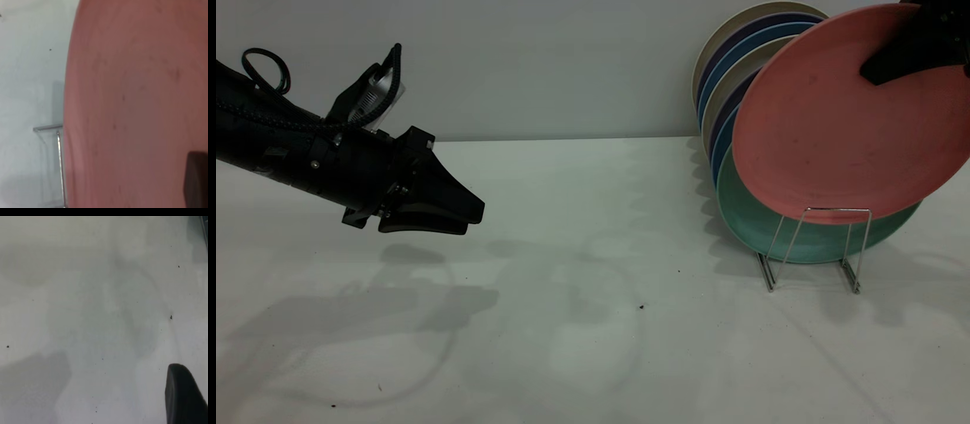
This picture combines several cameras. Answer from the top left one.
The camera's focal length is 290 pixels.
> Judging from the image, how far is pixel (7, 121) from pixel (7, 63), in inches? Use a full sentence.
In the real scene, pixel (7, 121) and pixel (7, 63) are separated by 2.6 inches, point to point.
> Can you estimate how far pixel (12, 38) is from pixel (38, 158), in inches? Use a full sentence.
The segment joining pixel (38, 158) and pixel (12, 38) has a length of 5.6 inches.
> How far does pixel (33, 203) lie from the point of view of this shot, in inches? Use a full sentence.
Along the camera's viewing axis, pixel (33, 203) is 12.4 inches out.
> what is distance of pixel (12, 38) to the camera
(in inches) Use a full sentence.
Pixel (12, 38) appears at a camera distance of 13.5 inches.
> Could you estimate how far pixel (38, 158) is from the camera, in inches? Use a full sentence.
The distance between the lens and pixel (38, 158) is 12.9 inches.
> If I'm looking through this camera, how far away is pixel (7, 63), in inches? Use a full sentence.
In camera coordinates, pixel (7, 63) has a depth of 13.2 inches.
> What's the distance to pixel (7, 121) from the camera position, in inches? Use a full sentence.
Pixel (7, 121) has a depth from the camera of 12.7 inches.
